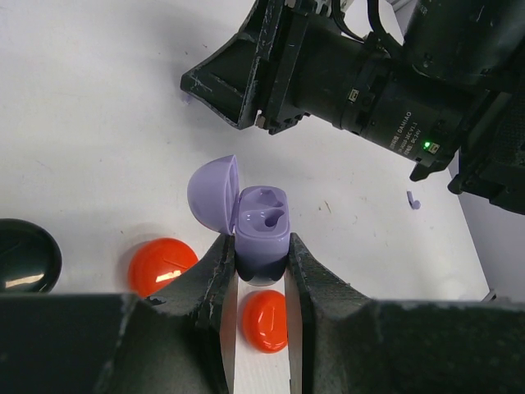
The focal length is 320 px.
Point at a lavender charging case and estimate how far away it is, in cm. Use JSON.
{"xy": [256, 213], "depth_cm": 11.4}
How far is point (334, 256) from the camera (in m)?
0.359
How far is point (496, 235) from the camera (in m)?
0.696
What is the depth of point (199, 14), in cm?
32.2
